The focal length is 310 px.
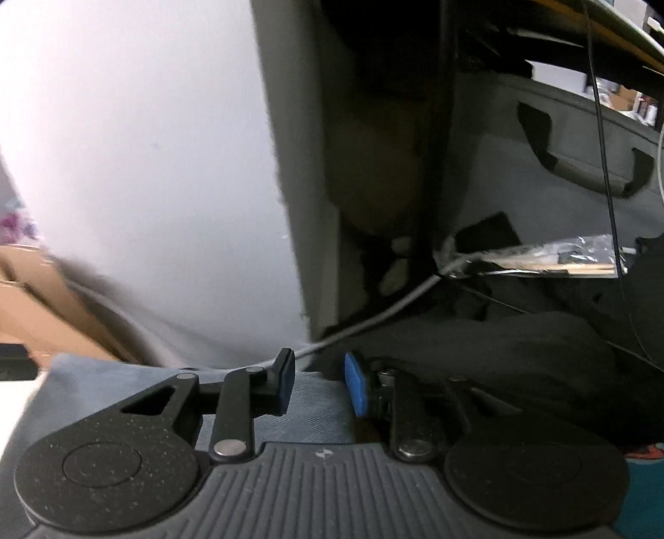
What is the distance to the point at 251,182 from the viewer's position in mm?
182

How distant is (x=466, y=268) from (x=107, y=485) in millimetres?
355

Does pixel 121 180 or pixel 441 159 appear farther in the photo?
pixel 441 159

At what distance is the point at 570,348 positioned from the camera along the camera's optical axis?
14.1cm

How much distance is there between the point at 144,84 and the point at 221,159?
70 mm

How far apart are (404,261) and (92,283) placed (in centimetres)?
39.3

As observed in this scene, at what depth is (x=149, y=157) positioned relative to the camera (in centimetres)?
16.9

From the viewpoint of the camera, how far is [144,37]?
4.57 inches

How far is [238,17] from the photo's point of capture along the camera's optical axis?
115mm

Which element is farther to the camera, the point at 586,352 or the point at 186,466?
the point at 586,352

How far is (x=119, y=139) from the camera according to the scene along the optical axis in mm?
159

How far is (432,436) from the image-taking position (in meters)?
0.06

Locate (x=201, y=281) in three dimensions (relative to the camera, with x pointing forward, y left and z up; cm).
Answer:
(24.0, 10.4, -0.9)

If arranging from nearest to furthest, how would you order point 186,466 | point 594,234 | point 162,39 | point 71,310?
point 186,466, point 162,39, point 71,310, point 594,234

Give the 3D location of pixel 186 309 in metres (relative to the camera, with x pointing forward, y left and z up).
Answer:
(0.264, 0.130, -0.035)

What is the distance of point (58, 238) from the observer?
0.706 ft

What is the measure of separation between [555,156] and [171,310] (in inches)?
16.88

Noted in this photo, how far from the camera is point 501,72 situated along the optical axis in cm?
26.5

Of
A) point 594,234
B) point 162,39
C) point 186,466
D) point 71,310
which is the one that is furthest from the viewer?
point 594,234

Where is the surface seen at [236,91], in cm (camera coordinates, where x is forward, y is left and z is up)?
(14.4, 4.9, 9.4)

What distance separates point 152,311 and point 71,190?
0.14 metres

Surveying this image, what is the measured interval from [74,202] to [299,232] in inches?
7.44

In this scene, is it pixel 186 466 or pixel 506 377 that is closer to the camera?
pixel 186 466
